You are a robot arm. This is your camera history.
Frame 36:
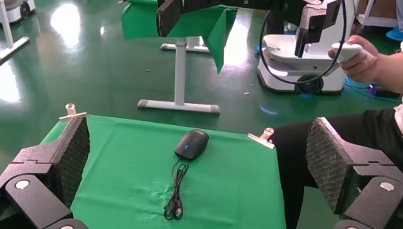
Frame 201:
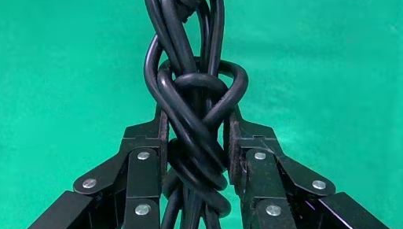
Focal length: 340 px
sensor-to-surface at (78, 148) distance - 0.3 m
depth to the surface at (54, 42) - 0.3 m
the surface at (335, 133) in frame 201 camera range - 0.3 m
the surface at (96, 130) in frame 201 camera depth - 0.3 m
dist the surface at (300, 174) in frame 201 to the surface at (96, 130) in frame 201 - 0.2 m
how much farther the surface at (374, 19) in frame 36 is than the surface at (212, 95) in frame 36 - 1.3 m
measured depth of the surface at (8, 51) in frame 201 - 0.3 m
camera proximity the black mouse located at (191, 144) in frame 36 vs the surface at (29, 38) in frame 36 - the black mouse located at (191, 144) in frame 36
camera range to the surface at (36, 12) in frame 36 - 3.9 m
